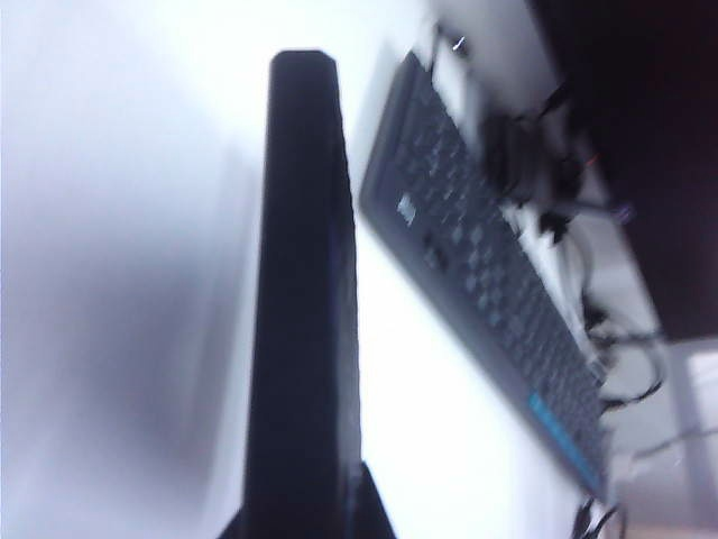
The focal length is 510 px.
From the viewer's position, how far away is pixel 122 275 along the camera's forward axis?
0.448 ft

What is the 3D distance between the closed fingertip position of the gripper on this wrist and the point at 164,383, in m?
0.066

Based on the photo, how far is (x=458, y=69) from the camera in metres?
0.437

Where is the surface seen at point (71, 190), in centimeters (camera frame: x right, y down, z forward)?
(-7.5, -2.0, 12.9)

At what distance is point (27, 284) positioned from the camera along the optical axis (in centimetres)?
11.6

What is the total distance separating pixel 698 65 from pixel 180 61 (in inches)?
13.50

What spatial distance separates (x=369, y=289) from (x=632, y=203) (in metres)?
0.330

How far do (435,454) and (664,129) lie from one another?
1.002 feet

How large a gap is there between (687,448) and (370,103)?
0.717 meters

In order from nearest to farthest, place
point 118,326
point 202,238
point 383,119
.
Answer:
point 118,326, point 202,238, point 383,119

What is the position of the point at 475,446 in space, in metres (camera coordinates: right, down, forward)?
(0.065, 0.108, 0.313)

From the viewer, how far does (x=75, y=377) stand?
4.77 inches

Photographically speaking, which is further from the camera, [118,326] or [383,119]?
[383,119]

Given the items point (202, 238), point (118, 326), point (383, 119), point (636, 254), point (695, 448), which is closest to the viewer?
point (118, 326)

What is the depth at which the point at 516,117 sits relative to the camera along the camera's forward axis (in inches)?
17.51

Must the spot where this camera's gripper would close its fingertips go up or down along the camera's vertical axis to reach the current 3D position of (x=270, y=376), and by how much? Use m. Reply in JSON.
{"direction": "up", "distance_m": 0.023}

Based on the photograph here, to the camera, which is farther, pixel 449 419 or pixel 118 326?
pixel 449 419

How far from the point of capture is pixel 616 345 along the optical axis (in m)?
0.815

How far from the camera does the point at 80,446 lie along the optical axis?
4.71 inches

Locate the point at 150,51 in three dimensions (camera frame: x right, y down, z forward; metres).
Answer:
(-0.068, -0.068, 0.159)

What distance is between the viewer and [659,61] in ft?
1.141

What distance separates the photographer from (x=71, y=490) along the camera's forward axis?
116mm

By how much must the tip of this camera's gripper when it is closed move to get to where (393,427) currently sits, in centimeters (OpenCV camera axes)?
(2.1, 3.5, 14.2)

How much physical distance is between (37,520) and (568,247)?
25.95 inches

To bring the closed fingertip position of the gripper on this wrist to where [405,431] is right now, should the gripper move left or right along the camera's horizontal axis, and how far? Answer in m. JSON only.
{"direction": "right", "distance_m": 0.027}

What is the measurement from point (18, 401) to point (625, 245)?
0.520m

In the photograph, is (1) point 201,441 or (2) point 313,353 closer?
(2) point 313,353
